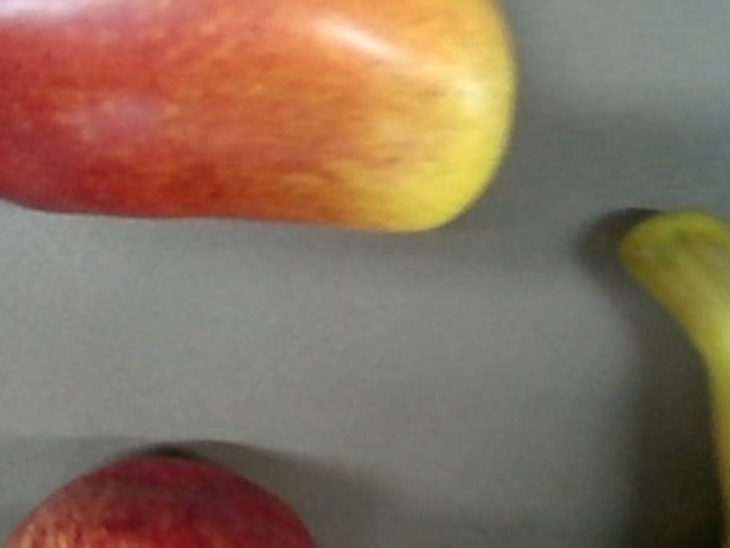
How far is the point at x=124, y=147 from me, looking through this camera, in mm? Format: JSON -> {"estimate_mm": 146}
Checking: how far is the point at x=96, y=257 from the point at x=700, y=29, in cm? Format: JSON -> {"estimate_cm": 12.2}
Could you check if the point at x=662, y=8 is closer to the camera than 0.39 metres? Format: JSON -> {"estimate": true}
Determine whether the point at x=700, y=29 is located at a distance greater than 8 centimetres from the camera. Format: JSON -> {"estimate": true}
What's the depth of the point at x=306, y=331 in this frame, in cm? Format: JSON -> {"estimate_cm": 20.1}
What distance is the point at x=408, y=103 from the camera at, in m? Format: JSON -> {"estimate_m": 0.150}
